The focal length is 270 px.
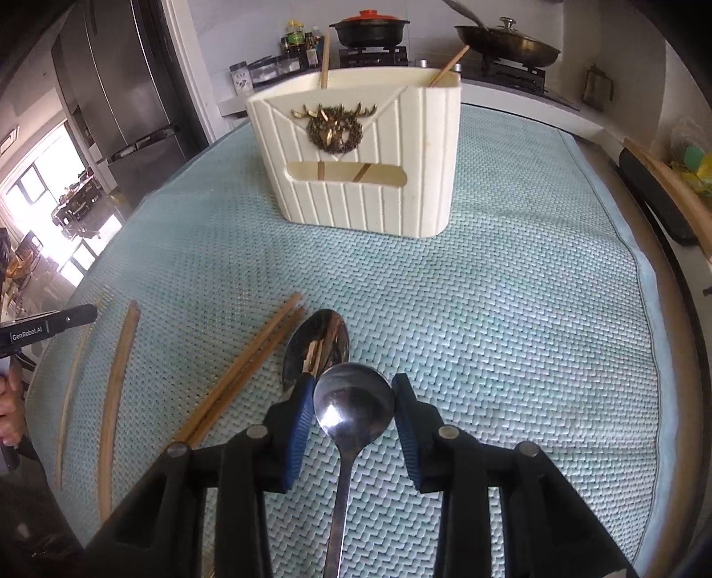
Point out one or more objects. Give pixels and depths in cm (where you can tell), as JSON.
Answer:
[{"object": "lidded wok", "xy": [507, 42]}, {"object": "brass deer-head ornament", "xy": [334, 132], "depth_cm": 15.5}, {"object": "shiny steel spoon", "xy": [353, 399], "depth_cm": 10.0}, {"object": "red lid", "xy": [369, 15]}]

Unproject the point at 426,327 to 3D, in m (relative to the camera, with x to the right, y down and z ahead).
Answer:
(0.048, 0.013, 0.173)

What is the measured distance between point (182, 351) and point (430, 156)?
0.760ft

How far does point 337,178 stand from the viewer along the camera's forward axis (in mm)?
192

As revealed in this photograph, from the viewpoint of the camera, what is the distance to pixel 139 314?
21.8cm

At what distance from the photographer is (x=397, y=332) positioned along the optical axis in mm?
174

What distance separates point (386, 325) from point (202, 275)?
17.9 cm

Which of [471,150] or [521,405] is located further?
[471,150]

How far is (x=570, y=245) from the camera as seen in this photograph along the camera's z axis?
0.194 m

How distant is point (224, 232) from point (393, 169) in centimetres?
19.1

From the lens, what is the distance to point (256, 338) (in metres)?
0.175

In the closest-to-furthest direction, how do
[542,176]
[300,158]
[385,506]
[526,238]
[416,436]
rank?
1. [416,436]
2. [385,506]
3. [300,158]
4. [526,238]
5. [542,176]

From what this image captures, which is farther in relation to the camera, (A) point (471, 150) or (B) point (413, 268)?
(A) point (471, 150)

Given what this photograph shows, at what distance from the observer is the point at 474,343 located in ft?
0.536

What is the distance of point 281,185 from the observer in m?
0.213

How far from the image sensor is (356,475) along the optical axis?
130 mm

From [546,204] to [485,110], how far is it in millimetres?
340

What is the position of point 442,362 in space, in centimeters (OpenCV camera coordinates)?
(5.6, 3.4, 16.0)
